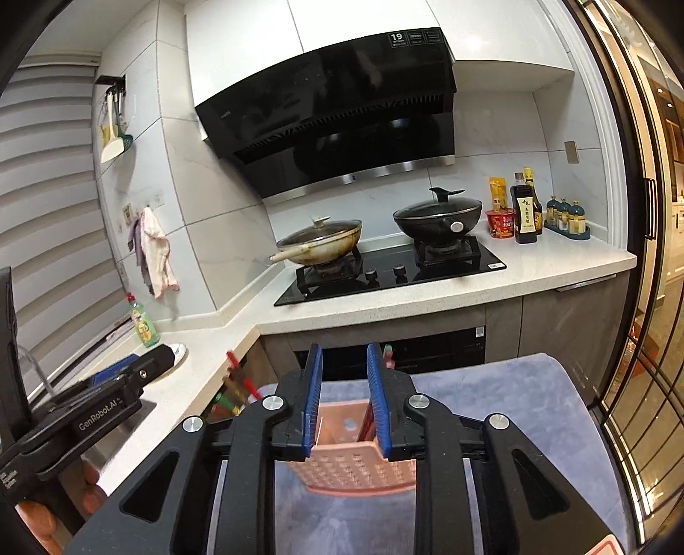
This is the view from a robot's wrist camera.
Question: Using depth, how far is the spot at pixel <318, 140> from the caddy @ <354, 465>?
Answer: 1049 mm

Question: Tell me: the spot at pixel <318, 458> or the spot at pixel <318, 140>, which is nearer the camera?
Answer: the spot at pixel <318, 458>

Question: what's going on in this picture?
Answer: it's a kitchen with two lidded pans on a black stove, and robot gripper jaws in front of a pink basket on a blue-grey surface.

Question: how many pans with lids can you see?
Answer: two

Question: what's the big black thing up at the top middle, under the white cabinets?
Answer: it's a range hood.

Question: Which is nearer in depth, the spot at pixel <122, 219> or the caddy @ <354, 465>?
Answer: the caddy @ <354, 465>

